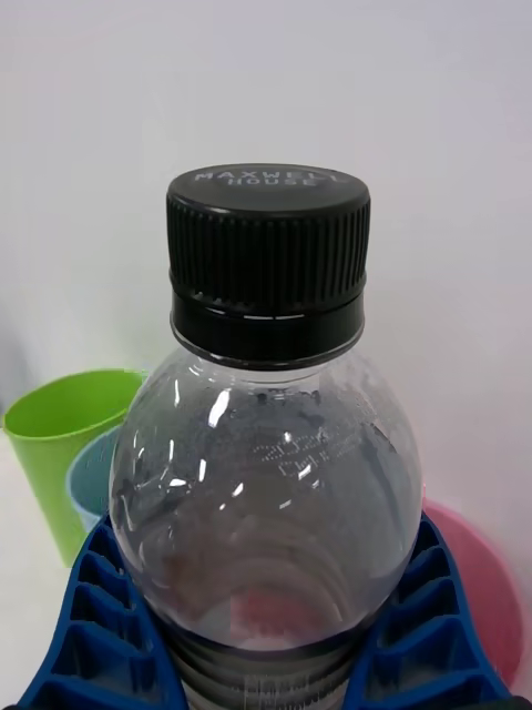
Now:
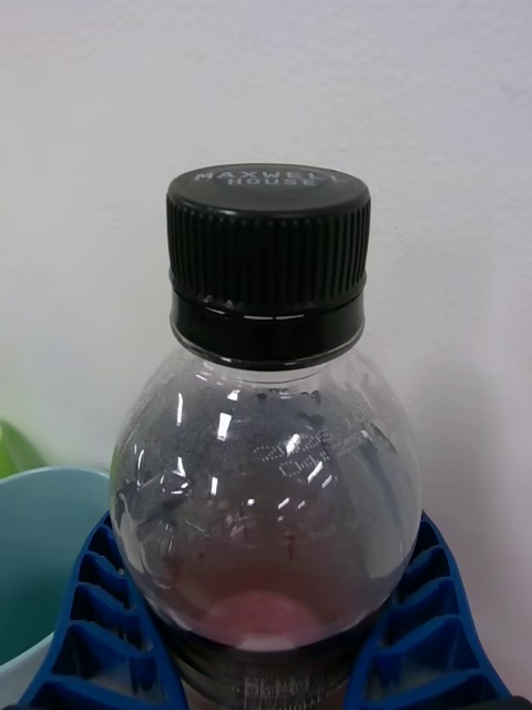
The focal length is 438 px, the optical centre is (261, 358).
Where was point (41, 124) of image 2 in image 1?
[216, 154]
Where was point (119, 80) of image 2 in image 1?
[278, 128]
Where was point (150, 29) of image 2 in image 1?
[304, 98]
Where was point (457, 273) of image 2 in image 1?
[500, 257]
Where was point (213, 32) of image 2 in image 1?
[347, 102]
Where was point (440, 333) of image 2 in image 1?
[487, 298]
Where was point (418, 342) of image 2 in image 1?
[472, 305]
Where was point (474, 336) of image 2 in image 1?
[511, 300]
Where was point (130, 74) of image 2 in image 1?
[287, 125]
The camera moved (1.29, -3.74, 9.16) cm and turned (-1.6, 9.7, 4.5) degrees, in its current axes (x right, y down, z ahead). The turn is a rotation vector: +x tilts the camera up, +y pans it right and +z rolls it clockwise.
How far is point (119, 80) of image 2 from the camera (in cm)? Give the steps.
Same point in image 1: (278, 128)
Lens distortion: small
Corrected for the turn = (278, 128) rotated by (1.6, -9.7, -4.5) degrees = (184, 112)
Parallax in x = 184 - 119 = 65 px
Pixels from centre = 184 - 261 = -77 px
Depth = (focal length · move right - pixels from centre · move ahead) / parallax = (438 · 1.29 - (-77) · 9.16) / 65 = (565.02 - (-705.32)) / 65 = 1270.34 / 65 = 19.5 cm
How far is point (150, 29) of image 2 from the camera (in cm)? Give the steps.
Same point in image 1: (304, 98)
Lens distortion: too large to triangulate
Estimated depth ≈ 17.0 cm
